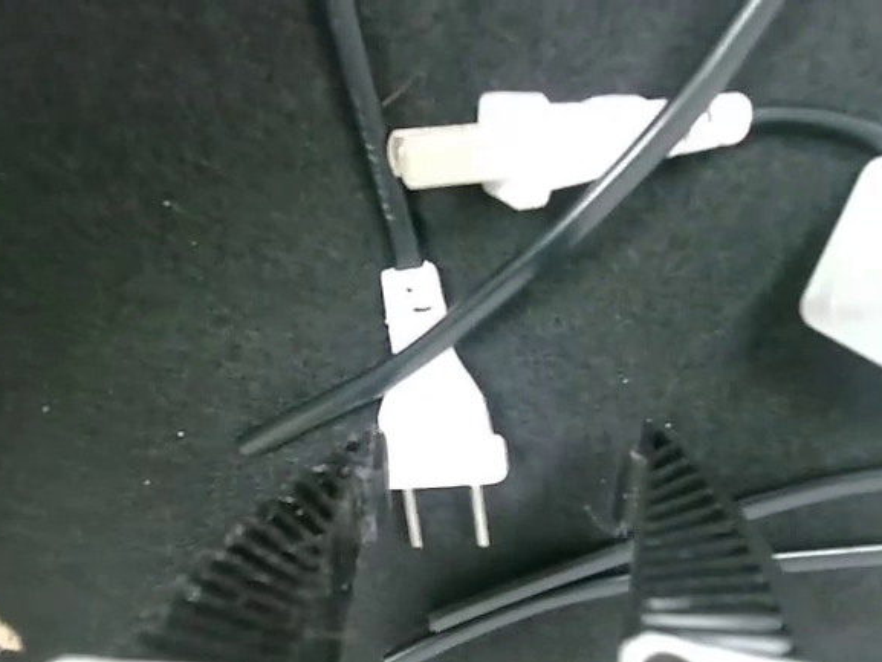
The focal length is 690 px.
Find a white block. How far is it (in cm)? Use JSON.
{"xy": [876, 275], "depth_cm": 10.2}
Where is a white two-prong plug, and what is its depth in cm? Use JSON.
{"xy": [441, 430], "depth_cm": 12.3}
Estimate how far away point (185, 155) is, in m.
0.11
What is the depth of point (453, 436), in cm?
12.4
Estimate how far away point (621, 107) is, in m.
0.10
